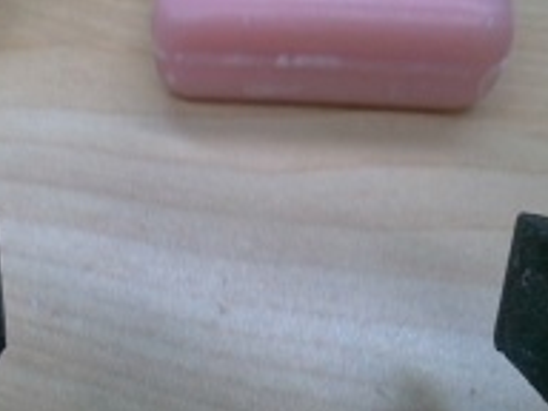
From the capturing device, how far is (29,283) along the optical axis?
12.4 centimetres

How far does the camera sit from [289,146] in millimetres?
147

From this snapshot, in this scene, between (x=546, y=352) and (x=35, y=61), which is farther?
(x=35, y=61)

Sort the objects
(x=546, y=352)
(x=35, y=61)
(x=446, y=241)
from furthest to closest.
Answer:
(x=35, y=61) → (x=446, y=241) → (x=546, y=352)

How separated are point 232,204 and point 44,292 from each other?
0.04 metres

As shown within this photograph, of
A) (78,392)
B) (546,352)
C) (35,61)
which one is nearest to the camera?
(546,352)

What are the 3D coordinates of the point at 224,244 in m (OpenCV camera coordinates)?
(-0.011, 0.008, 0.132)

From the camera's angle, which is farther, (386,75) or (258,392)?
(386,75)

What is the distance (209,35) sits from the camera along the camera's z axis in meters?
0.13

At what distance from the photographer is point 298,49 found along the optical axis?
133 millimetres

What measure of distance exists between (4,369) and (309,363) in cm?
5.9

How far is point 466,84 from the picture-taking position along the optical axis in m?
0.14

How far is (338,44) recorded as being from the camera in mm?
133

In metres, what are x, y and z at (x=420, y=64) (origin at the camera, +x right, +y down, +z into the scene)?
(0.030, -0.030, 0.136)

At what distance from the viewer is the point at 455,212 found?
140mm

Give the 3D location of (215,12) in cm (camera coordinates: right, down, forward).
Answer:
(-1.2, -4.0, 13.0)

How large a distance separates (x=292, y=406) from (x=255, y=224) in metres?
0.04

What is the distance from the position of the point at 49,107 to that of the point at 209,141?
4.1 cm

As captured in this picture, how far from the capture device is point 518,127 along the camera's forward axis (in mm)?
154

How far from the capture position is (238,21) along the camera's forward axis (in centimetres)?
13.0

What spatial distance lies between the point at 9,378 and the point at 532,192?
0.12 m

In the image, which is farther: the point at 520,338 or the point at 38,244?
the point at 38,244
